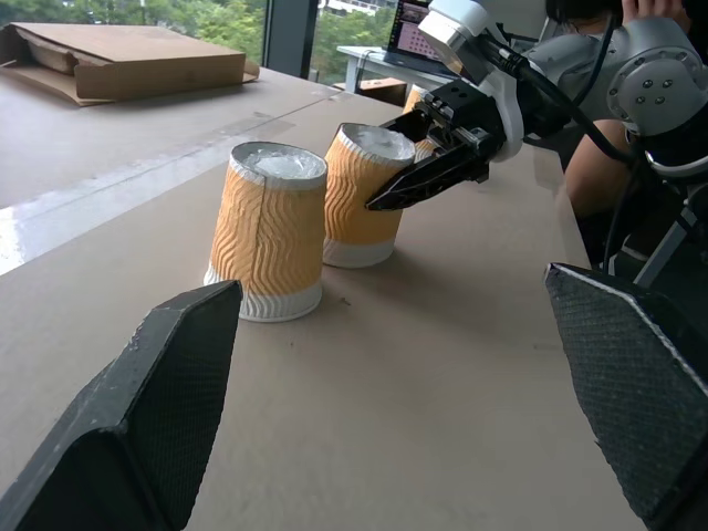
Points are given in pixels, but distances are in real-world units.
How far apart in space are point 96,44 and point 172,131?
0.520 feet

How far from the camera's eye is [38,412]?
0.165 m

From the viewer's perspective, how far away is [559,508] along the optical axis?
0.579ft

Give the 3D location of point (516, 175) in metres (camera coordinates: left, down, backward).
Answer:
(-0.204, -0.117, -0.559)

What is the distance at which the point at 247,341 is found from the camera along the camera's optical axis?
222 mm

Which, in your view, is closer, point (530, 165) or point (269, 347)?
point (269, 347)

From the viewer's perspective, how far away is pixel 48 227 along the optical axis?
266 mm

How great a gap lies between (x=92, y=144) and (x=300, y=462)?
347 millimetres

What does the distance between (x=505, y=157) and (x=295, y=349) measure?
181 mm

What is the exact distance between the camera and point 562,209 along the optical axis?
1.567 ft

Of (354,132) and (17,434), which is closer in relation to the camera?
(17,434)

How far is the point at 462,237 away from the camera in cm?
37.2

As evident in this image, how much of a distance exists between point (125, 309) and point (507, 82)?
0.838 ft

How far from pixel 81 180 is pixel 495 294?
31.3 centimetres

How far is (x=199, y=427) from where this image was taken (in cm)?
7.5

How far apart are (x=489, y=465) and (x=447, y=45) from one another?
0.762 ft

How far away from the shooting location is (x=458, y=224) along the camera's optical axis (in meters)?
0.394

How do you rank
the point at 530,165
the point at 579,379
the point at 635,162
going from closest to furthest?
the point at 579,379 → the point at 635,162 → the point at 530,165

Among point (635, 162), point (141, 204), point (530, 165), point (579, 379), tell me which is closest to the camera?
point (579, 379)

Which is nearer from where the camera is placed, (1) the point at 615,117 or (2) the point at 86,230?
(2) the point at 86,230

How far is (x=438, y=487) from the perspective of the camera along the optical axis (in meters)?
0.175

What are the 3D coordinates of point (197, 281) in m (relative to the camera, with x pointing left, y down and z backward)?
(0.092, 0.009, -0.254)

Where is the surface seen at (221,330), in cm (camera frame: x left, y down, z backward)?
(2.7, 1.3, -8.7)
